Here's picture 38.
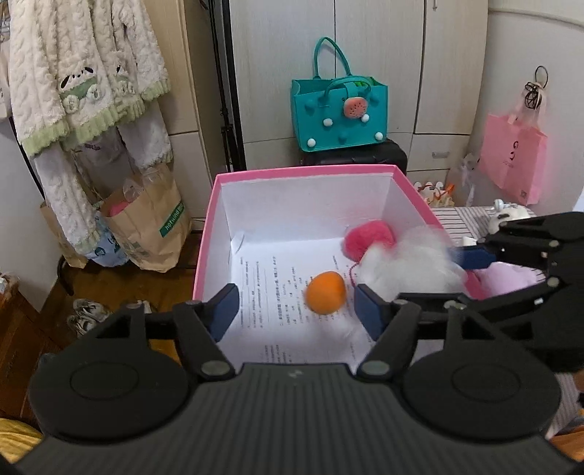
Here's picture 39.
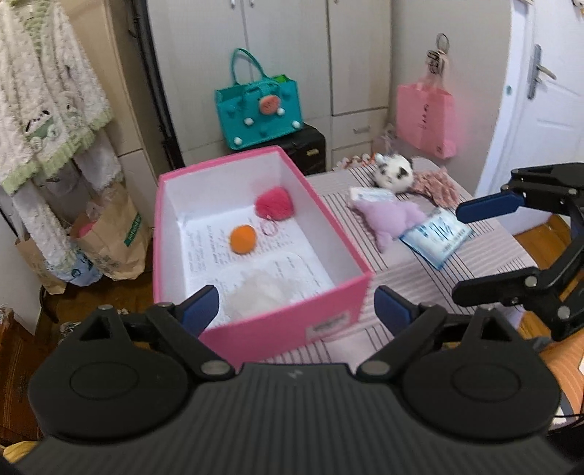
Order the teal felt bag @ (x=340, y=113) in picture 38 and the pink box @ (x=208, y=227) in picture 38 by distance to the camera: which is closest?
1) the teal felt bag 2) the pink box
2

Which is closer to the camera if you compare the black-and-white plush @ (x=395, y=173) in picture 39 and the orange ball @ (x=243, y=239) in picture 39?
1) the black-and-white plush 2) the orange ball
2

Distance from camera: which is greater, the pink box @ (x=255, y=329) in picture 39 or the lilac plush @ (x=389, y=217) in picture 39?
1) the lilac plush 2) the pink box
1

